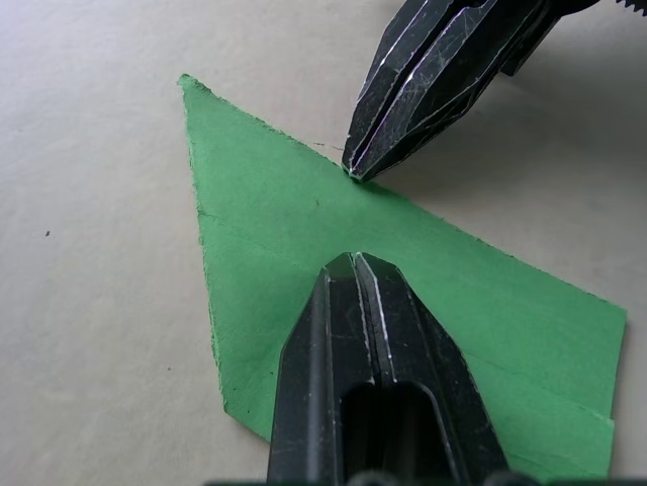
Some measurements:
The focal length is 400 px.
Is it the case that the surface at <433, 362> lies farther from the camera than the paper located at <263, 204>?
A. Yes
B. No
B. No
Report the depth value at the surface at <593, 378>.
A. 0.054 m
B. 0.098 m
B. 0.098 m
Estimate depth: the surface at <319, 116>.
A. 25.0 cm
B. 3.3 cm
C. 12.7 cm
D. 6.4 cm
C. 12.7 cm
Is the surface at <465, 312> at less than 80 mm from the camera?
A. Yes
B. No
B. No
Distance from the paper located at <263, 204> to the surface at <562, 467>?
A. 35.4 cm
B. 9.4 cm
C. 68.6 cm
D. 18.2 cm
B. 9.4 cm
